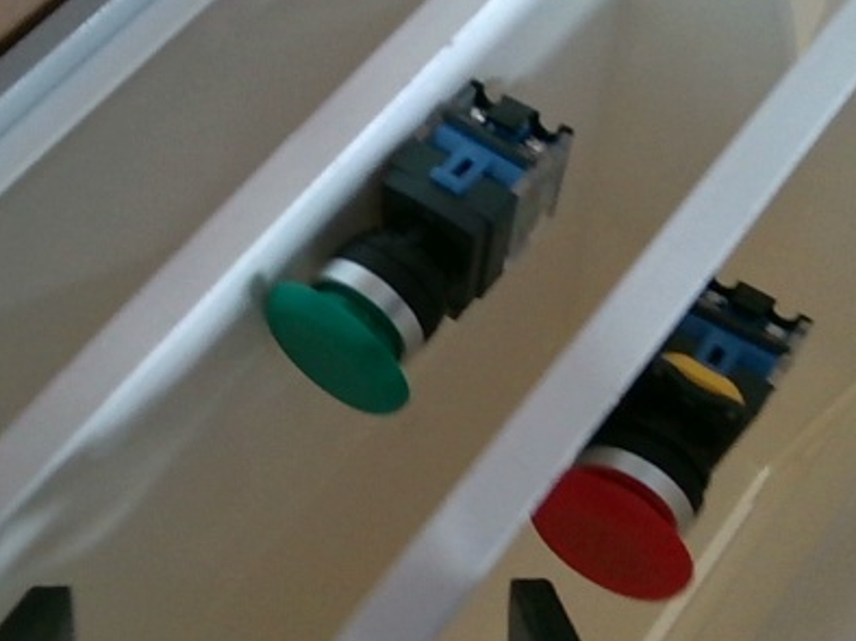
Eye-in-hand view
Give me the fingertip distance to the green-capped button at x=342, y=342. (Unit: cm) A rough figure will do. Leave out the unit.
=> 5
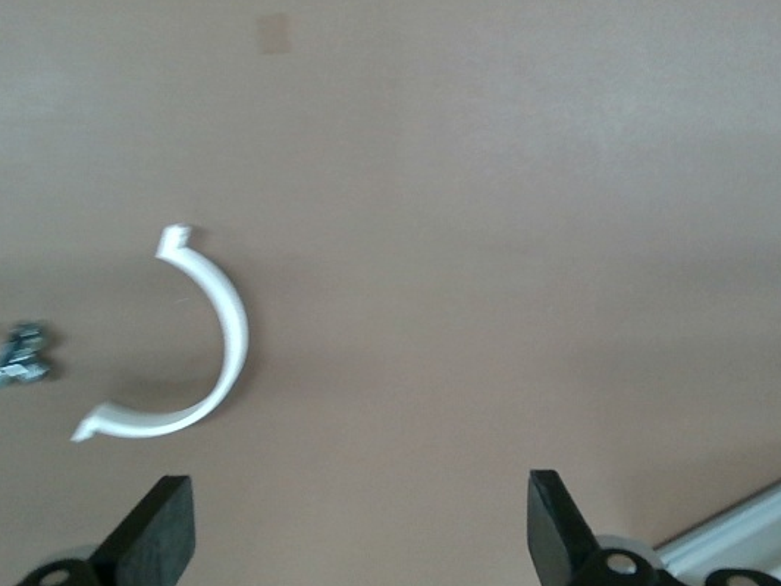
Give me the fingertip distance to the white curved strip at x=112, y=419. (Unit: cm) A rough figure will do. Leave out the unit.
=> 39
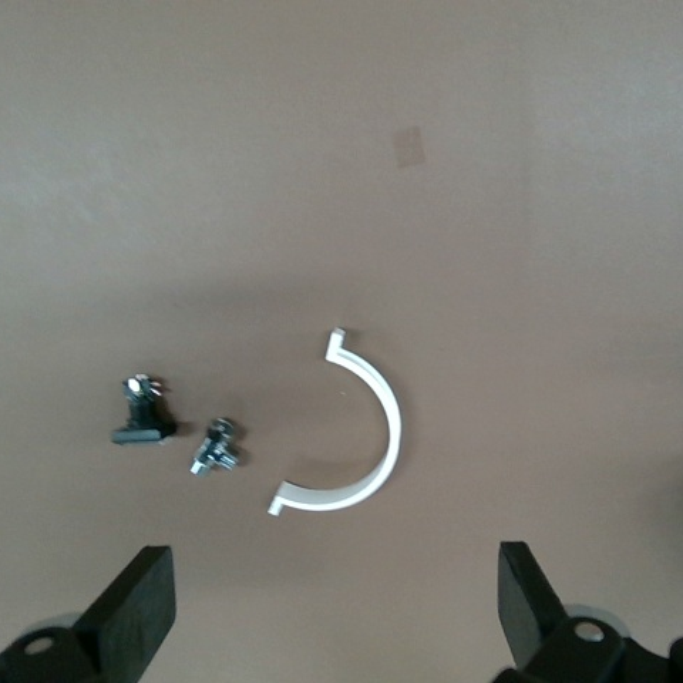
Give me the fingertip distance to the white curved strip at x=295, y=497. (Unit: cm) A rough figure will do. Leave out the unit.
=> 39
